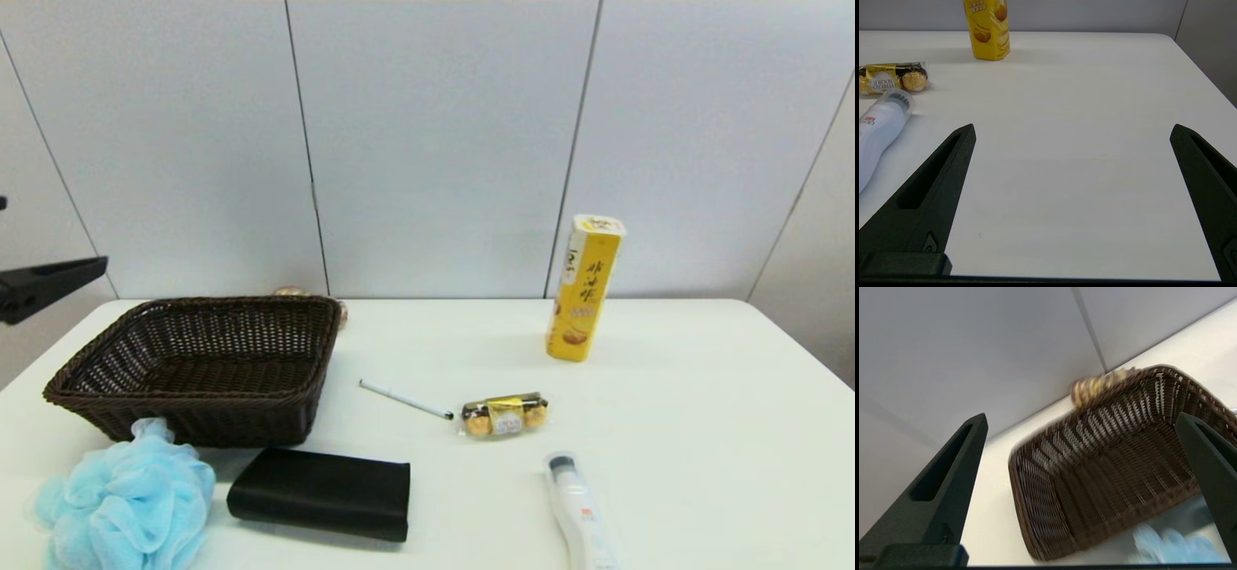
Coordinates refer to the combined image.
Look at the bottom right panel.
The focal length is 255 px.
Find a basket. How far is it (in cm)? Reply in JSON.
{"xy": [1086, 423], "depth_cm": 42.7}
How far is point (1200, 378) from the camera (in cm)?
47.0
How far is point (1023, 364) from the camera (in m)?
0.507
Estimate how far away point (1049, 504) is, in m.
0.406
